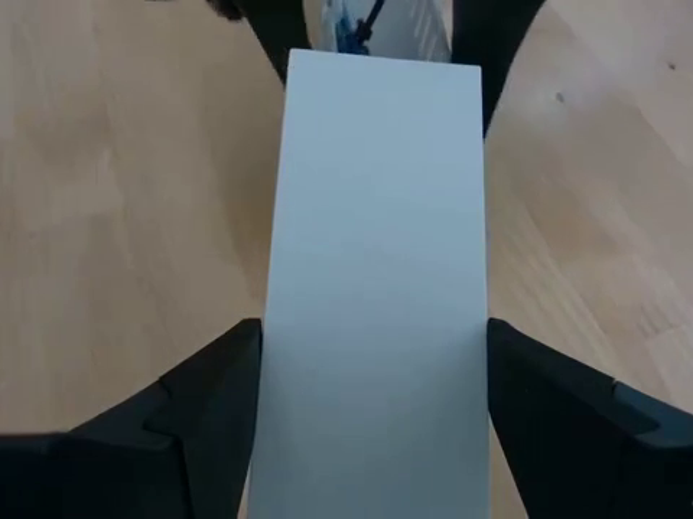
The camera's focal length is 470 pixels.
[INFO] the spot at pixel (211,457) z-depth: 70 mm
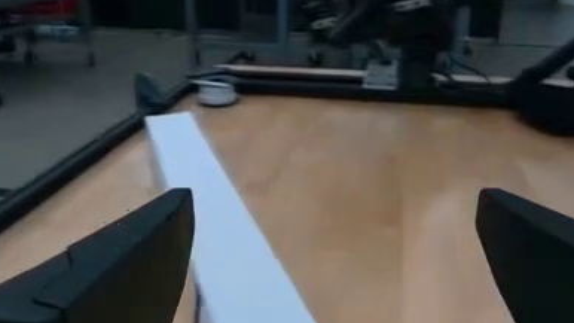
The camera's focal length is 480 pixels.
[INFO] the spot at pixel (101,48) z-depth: 3890 mm
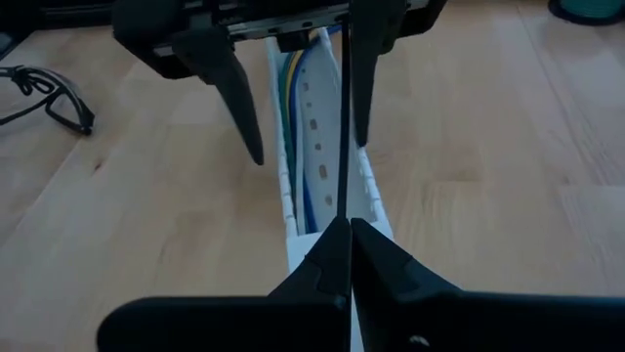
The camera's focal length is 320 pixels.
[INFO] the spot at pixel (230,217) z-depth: 225 mm
